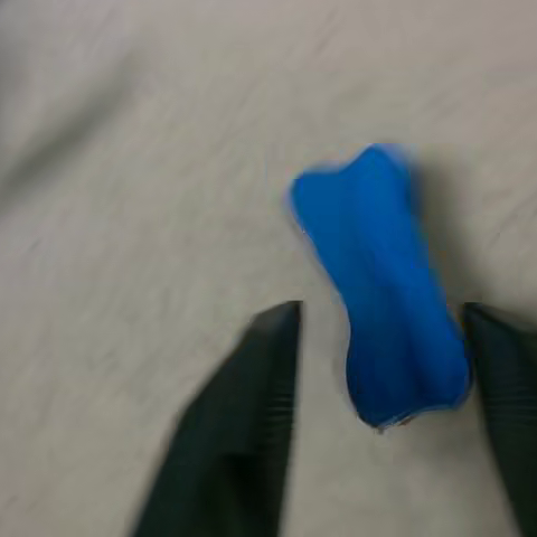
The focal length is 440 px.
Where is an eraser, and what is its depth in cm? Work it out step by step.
Pixel: (378, 303)
Endpoints: (344, 164), (419, 413)
Apparent size = √((419 - 344)² + (413 - 164)²) = 260 px
Real size ≈ 7.0 cm
Depth = focal length · real size / apparent size = 440 · 7.0 / 260 = 11.8 cm
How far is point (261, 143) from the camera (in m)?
0.166
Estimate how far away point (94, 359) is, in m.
0.156
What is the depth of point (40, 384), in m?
0.157
